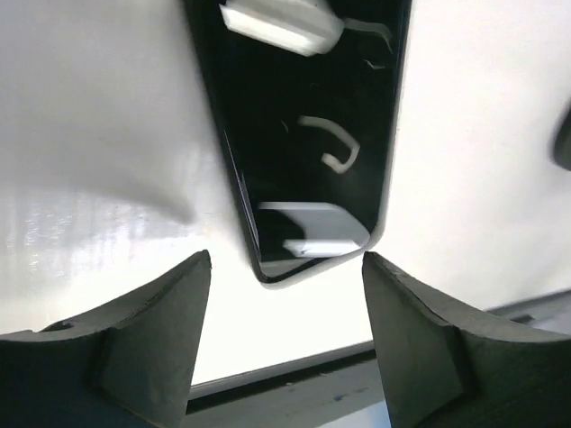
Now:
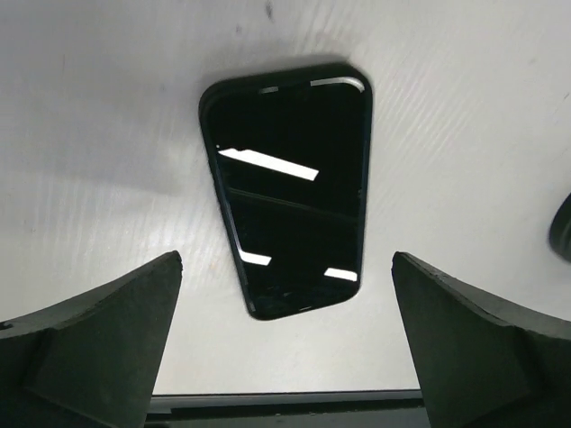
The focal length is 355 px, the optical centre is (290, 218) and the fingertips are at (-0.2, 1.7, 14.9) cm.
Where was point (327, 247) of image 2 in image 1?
[346, 189]
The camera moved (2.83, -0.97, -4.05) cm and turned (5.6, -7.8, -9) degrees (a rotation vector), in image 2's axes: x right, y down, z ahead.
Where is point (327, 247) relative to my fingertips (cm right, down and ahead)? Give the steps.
Match in image 1: (346, 189)
Lens distortion: small
Without the rotation = (346, 189) rotated by (-5.6, 7.8, 9) degrees = (398, 237)
Disparity in x = 398 - 327 = 71 px
Pixels from centre = 398 - 290 = 108 px
Depth = (focal length * move right - pixels from centre * move ahead) / disparity = (355 * 2.83 - 108 * (-4.05)) / 71 = (1004.65 - (-437.4)) / 71 = 1442.05 / 71 = 20.3 cm
Right of the camera = (x - centre x) * depth / focal length = (327 - 290) * 20.3 / 355 = 2.1 cm
Down from the camera = (y - centre y) * depth / focal length = (247 - 218) * 20.3 / 355 = 1.7 cm
From the fingertips = (right, down, depth) - fingertips = (2.1, 1.7, 20.3) - (-0.2, 1.7, 14.9) = (2.3, 0.0, 5.4) cm
Would the fingertips close on that exact spot? no
